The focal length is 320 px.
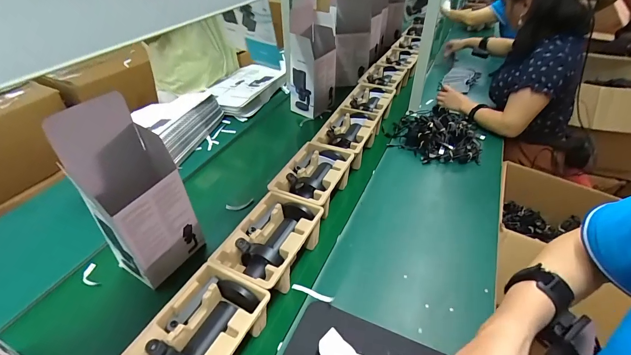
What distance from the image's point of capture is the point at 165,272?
70.8 cm

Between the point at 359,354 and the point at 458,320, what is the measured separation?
0.21 m

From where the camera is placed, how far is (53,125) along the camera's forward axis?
0.52 m

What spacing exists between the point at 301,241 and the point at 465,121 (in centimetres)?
84.5

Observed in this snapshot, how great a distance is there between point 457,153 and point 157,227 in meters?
0.87

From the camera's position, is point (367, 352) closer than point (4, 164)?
Yes

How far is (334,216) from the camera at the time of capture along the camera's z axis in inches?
33.92

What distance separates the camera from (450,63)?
1695 millimetres

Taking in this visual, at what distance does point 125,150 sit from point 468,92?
1.34 metres

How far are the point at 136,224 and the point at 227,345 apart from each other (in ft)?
0.90

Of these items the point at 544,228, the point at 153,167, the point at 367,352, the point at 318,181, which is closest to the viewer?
the point at 367,352

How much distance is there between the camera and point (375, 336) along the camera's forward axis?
592 mm

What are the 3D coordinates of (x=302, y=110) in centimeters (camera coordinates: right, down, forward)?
(-5.2, -26.4, 126.5)

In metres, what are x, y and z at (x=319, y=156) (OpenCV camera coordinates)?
(0.011, -0.058, 0.885)

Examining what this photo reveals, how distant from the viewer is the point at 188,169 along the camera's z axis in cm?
105.1

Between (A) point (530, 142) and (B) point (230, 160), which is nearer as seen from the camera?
(A) point (530, 142)

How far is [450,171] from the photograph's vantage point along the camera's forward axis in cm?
97.9

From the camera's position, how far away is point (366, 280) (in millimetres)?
687

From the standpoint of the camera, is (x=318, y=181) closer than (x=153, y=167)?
No

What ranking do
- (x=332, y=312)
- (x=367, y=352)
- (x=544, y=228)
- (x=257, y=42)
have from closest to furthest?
(x=367, y=352) < (x=332, y=312) < (x=544, y=228) < (x=257, y=42)

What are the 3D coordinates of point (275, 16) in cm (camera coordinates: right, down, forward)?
(-16.3, -65.0, 128.7)

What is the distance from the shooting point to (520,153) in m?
1.14

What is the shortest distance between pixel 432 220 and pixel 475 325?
0.949 feet
